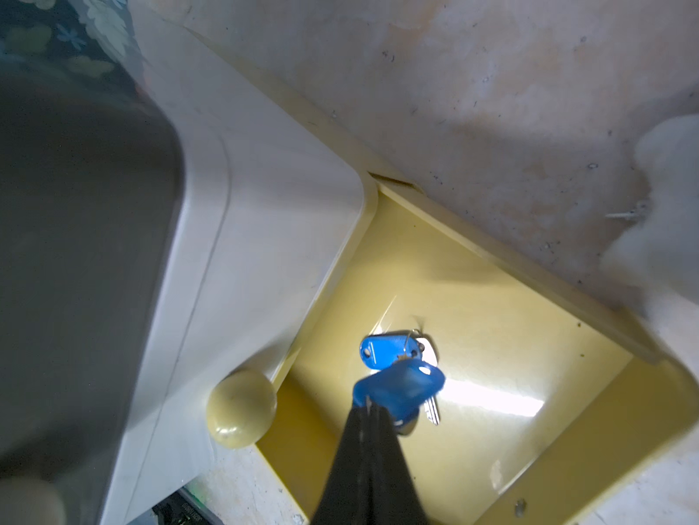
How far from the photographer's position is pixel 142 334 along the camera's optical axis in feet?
0.273

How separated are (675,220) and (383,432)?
12.4 cm

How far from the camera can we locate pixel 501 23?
15.2cm

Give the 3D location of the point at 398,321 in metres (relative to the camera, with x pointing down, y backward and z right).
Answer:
(0.038, -0.205, 0.035)

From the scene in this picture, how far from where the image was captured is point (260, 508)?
32.9cm

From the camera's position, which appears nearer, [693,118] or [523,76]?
[693,118]

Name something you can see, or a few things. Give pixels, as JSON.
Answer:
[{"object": "blue-tagged key", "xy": [399, 385]}]

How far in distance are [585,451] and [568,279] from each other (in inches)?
2.82

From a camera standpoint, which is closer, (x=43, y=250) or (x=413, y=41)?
(x=43, y=250)

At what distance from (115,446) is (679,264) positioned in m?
0.208

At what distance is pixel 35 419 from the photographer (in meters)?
0.076

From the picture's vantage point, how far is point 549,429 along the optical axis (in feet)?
0.514

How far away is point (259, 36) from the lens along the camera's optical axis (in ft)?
0.858

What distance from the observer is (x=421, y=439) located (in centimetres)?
20.3

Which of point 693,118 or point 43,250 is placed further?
point 693,118

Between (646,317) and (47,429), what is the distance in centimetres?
22.1

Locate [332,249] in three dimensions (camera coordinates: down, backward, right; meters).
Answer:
(-0.005, -0.126, -0.007)

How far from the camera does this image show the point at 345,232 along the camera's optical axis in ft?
0.408
